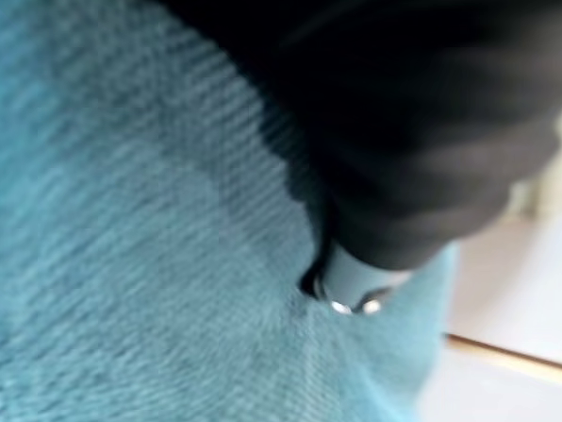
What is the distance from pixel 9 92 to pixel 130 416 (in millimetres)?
71

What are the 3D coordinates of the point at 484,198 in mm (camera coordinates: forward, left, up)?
(67, -46, 3)

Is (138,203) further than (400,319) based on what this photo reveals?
No

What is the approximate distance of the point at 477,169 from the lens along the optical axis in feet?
0.198

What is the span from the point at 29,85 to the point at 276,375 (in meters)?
0.090

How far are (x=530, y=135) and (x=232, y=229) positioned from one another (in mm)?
65

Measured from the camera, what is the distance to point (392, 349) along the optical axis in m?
0.125

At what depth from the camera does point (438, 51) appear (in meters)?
0.046

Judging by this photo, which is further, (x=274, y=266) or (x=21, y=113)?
(x=274, y=266)

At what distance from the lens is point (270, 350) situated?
8.7 cm

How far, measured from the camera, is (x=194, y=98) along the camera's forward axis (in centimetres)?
6.3

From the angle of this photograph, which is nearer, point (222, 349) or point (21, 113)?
point (21, 113)

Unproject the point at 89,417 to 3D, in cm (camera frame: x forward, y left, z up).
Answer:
(6.4, 4.3, -4.6)

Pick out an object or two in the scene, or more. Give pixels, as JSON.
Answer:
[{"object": "blue cushion", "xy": [147, 271]}]

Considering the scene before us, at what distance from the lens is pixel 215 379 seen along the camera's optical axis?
0.078 meters

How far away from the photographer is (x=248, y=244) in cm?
7.4

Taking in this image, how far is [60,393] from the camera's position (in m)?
0.060

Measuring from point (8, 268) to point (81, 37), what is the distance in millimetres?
42
